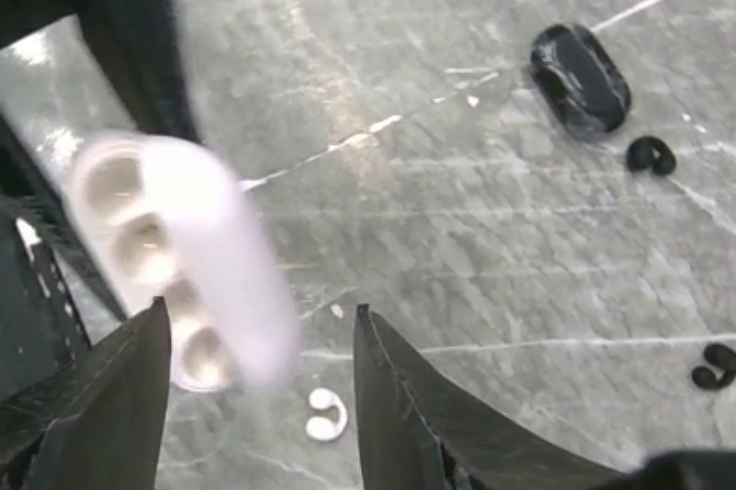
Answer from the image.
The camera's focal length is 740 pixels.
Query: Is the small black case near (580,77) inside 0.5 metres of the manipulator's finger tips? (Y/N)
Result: Y
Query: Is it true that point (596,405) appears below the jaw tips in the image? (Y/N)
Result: Y
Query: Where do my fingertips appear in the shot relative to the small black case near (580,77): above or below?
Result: below
